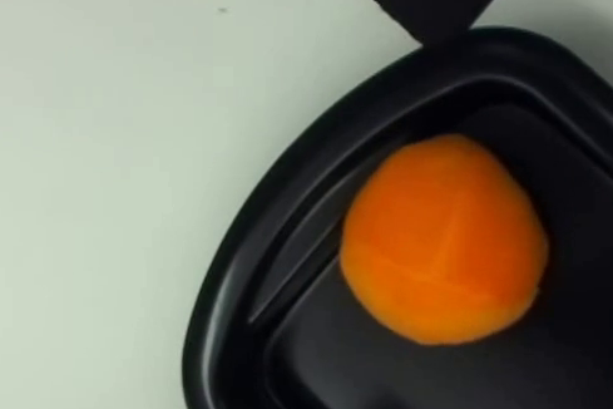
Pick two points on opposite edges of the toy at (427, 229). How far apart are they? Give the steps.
True size ≈ 5.7 cm
Opposite edges: (372, 174), (518, 321)
Size in pixels = √((518 − 372)² + (321 − 174)²) = 207 px
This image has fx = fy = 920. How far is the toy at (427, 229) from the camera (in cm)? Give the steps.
Depth = focal length × true size ÷ size in pixels = 920 × 5.7 ÷ 207 = 25.3 cm
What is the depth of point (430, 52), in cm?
25.0
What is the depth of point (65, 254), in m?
0.327
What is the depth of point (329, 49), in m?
0.290
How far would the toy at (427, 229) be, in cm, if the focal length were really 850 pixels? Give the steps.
Depth = focal length × true size ÷ size in pixels = 850 × 5.7 ÷ 207 = 23.4 cm
